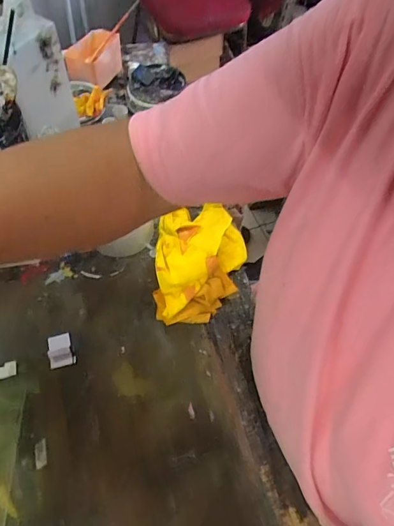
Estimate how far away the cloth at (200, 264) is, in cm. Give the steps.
Edge pixels: (204, 205), (204, 323)
Actual span ≈ 16.8 cm
Span in pixels = 323 - 205 = 118 px
Focal length ≈ 380 px
Distance from the camera = focal length × actual span / span in pixels = 380 × 16.8 / 118 = 54.1 cm
